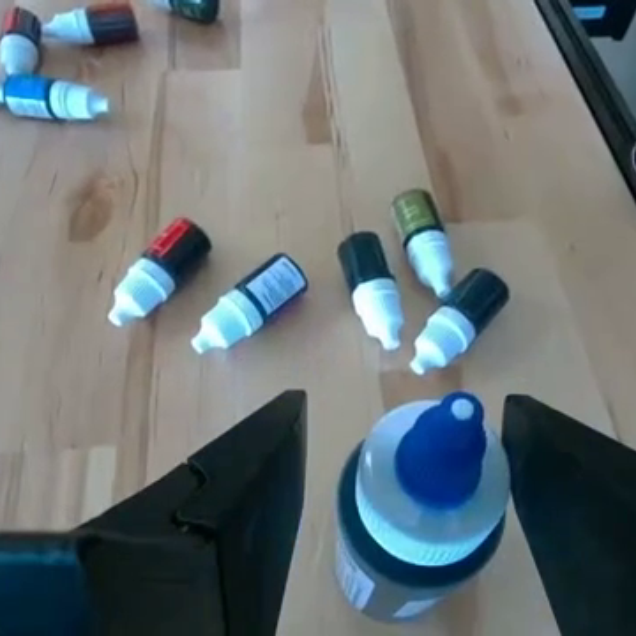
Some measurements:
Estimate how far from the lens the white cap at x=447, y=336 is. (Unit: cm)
21.0 centimeters
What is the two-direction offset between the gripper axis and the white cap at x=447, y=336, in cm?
Right by 2.1 centimeters, then down by 2.1 centimeters
